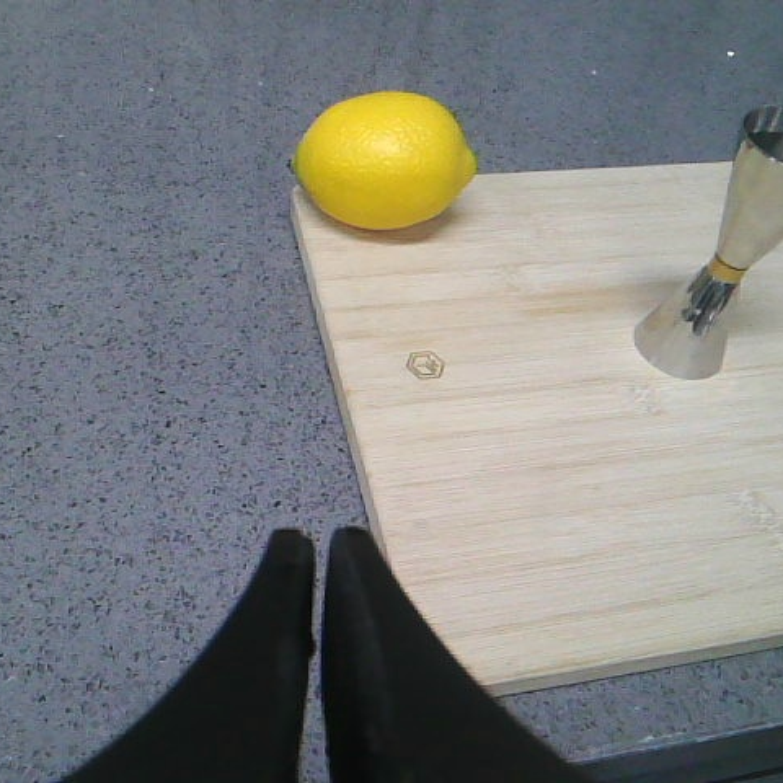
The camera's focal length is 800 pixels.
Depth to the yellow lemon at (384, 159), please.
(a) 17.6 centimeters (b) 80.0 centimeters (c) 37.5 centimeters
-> c
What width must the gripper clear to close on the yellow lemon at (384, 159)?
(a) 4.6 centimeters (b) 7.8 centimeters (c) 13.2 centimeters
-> b
